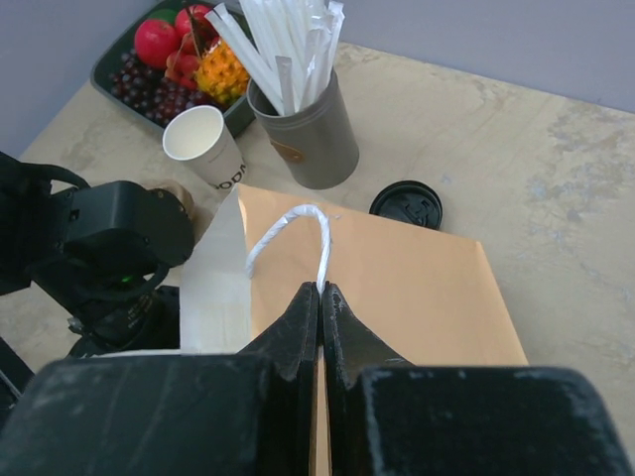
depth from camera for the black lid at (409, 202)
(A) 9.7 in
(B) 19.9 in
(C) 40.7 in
(B) 19.9 in
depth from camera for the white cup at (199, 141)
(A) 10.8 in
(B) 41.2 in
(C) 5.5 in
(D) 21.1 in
(D) 21.1 in
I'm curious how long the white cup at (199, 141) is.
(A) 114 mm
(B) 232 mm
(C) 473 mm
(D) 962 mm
(A) 114 mm
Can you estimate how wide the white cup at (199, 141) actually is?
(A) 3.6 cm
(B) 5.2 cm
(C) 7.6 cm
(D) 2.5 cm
(C) 7.6 cm
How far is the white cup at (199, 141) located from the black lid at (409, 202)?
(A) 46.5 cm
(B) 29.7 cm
(B) 29.7 cm
